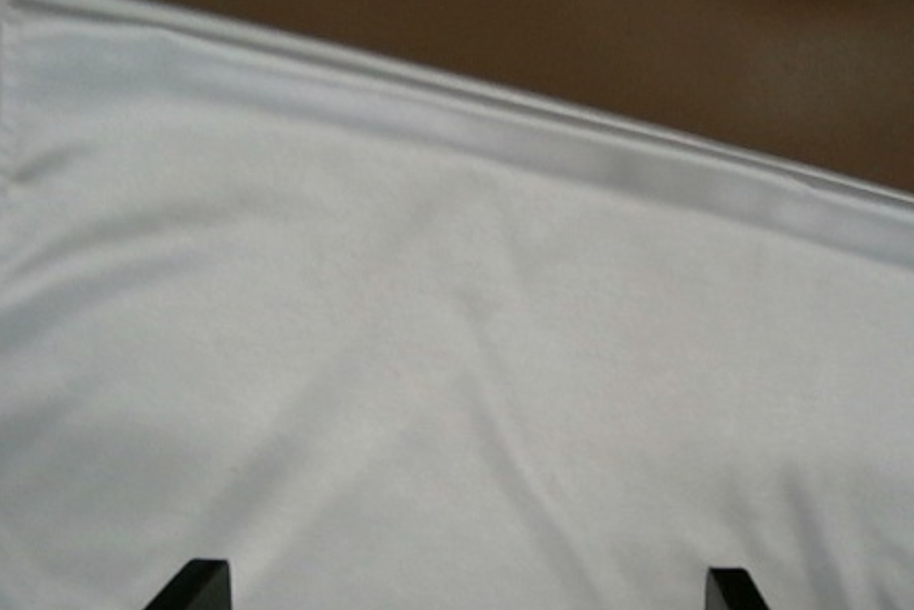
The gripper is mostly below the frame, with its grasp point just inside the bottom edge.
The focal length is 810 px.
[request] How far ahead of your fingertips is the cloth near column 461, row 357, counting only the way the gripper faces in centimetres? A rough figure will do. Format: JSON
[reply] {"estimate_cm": 29}
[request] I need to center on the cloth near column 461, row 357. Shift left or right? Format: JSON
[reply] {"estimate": "left"}
